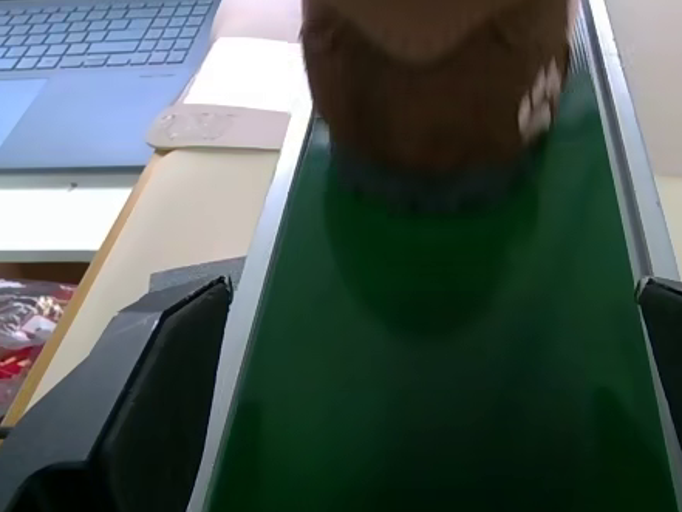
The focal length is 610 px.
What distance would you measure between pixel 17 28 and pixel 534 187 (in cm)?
50.5

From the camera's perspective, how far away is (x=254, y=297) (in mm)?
135

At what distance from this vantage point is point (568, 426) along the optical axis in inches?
4.06

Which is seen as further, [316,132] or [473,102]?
[316,132]

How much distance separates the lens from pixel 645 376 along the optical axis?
10.7cm

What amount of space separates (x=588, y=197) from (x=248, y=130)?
17.6 centimetres

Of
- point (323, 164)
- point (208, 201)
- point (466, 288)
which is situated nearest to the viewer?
point (466, 288)

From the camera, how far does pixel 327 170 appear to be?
6.17 inches

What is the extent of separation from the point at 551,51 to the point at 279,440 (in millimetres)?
98

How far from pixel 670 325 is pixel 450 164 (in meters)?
0.061

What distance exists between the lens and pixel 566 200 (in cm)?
13.8

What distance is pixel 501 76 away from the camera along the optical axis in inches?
5.05

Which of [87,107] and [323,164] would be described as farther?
[87,107]

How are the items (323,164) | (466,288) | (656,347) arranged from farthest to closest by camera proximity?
(323,164) > (466,288) > (656,347)

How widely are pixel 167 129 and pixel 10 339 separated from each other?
573mm

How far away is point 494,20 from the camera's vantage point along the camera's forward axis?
121mm

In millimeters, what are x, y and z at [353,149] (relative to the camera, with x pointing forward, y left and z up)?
(145, -3, 25)

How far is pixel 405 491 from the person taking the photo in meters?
0.101

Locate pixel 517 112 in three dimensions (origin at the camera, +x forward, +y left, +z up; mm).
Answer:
(135, -40, 32)

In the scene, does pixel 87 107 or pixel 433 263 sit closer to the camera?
pixel 433 263

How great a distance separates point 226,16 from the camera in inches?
14.38

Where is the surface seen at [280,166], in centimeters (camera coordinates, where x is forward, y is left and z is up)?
(16.3, 1.6, 2.4)

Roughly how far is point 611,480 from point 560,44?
0.091 metres
